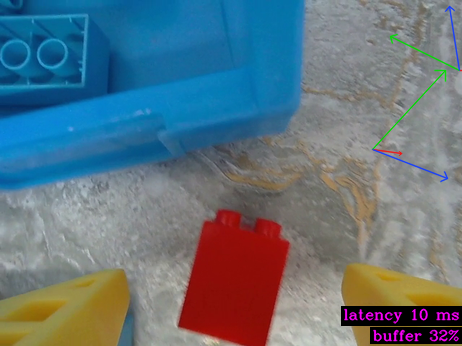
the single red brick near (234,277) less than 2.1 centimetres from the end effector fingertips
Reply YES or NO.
YES
